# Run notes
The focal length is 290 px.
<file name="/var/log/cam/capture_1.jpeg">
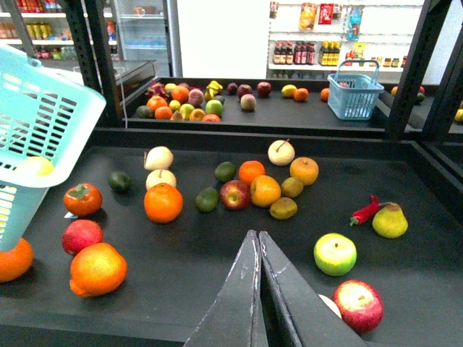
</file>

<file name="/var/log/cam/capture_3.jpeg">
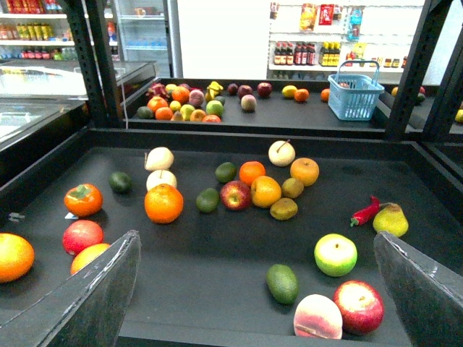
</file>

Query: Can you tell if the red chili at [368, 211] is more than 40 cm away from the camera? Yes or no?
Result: yes
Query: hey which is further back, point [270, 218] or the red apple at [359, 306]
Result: point [270, 218]
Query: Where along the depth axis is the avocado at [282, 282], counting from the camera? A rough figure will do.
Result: 53 cm
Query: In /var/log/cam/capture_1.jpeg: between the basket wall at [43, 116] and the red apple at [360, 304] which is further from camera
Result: the basket wall
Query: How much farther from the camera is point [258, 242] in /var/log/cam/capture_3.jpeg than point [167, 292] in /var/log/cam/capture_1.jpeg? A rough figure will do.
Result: 12 cm
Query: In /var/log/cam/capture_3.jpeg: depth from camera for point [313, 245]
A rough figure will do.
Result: 67 cm
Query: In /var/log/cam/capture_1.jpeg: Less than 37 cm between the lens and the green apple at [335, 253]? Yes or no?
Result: no
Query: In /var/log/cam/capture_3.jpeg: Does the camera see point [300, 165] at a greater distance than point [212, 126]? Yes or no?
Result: no
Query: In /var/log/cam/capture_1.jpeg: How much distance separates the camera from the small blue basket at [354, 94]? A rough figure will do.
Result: 138 cm
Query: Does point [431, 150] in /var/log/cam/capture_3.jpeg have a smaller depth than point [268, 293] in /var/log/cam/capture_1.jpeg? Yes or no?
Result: no
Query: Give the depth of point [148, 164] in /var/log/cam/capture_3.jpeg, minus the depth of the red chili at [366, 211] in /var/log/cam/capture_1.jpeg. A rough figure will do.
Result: 17 cm
